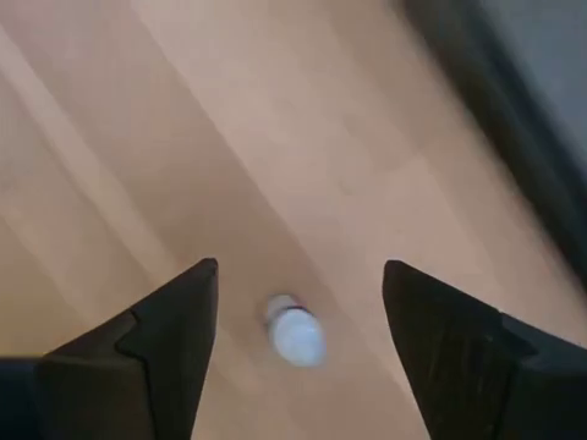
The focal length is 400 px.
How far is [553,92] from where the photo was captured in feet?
0.599

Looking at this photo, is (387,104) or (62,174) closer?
(62,174)

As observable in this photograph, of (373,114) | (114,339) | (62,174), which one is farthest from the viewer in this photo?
(373,114)

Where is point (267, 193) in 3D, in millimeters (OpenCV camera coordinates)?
(-12, -11, 169)

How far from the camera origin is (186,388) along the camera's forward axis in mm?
75

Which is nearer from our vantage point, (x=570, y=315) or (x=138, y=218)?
(x=138, y=218)

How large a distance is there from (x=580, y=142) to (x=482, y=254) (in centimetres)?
6.6

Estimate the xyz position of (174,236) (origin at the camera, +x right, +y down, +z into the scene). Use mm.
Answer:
(-50, 7, 162)

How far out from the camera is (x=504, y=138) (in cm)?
18.3

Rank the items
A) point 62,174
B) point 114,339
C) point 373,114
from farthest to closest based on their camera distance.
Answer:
point 373,114 → point 62,174 → point 114,339

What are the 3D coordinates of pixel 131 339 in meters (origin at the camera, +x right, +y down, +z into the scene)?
(-0.026, 0.019, 0.062)

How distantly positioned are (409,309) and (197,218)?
10.0 cm

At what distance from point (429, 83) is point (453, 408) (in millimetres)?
144

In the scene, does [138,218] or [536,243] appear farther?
[536,243]

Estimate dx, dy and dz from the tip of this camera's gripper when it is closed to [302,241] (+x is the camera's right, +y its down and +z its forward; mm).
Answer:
(1, -9, 62)

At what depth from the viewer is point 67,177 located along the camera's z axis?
6.05 inches

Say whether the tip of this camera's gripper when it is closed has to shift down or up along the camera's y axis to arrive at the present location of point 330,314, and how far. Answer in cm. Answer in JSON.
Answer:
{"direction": "down", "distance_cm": 2.3}

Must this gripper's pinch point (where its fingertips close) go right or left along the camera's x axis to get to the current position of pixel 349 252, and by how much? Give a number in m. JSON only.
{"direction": "right", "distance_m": 0.021}

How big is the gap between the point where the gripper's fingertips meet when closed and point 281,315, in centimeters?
4.6

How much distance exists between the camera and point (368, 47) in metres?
0.175

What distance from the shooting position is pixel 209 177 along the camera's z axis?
16.4cm

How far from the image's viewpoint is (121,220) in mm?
158

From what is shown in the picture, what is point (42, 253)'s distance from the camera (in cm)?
15.3

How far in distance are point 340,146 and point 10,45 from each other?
140 millimetres

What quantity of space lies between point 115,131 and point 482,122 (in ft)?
0.527

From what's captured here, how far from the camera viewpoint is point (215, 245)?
16.5 centimetres

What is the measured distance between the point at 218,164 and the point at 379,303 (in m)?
0.094
